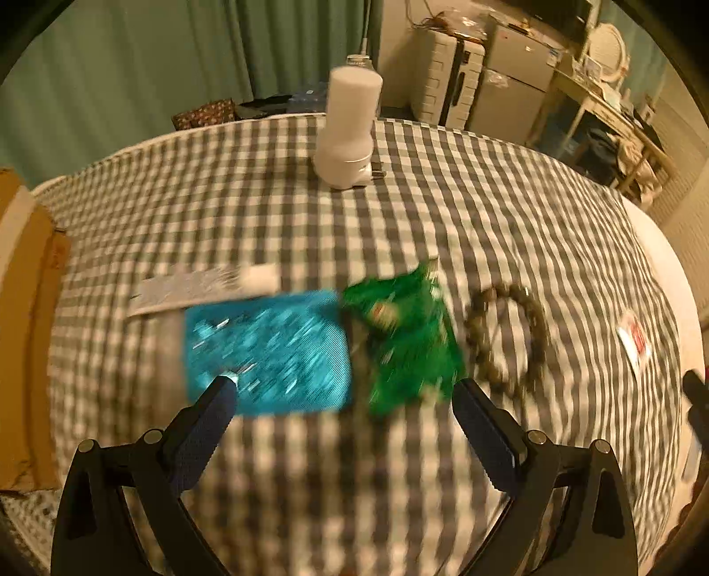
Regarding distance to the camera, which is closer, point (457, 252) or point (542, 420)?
point (542, 420)

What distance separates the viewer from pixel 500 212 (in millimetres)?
198

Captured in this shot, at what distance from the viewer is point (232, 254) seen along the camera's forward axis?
7.02 inches

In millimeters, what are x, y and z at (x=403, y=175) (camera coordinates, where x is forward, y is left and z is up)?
(210, -51, 108)

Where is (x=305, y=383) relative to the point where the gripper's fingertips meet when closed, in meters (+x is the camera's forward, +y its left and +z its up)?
(0.011, 0.020, -0.008)

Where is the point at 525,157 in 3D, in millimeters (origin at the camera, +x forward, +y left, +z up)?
(222, -202, 161)

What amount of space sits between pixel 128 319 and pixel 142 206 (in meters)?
0.119

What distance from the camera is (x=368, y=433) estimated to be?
0.137 meters

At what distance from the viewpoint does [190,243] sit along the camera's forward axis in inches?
7.20

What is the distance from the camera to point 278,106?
139.5 cm

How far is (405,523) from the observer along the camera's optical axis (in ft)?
0.364

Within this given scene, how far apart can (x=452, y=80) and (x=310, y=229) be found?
1.393 meters

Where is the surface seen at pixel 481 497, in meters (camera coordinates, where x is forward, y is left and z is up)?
(0.111, -0.078, -0.110)

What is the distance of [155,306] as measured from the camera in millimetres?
153

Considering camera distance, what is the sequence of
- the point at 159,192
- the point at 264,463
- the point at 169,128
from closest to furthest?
the point at 264,463 < the point at 159,192 < the point at 169,128

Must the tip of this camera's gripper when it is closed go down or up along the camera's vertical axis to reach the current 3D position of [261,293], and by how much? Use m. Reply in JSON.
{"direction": "up", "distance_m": 0.040}

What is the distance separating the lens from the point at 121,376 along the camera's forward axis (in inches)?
5.56

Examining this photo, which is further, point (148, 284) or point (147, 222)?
point (147, 222)

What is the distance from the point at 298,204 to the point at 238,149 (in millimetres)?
102

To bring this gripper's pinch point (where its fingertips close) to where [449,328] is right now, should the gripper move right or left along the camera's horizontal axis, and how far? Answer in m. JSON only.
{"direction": "right", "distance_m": 0.060}

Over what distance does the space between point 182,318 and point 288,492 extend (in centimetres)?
12.7

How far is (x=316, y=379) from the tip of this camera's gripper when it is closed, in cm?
2.0

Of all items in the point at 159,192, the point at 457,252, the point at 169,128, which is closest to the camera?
the point at 457,252

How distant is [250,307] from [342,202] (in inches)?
4.09

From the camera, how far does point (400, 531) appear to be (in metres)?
0.109

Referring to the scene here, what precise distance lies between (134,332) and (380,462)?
0.186m
